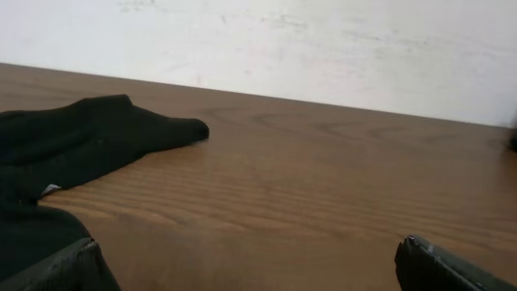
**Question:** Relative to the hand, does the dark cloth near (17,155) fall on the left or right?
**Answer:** left

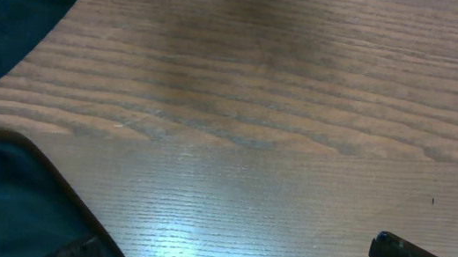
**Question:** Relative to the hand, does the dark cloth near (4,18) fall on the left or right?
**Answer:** left

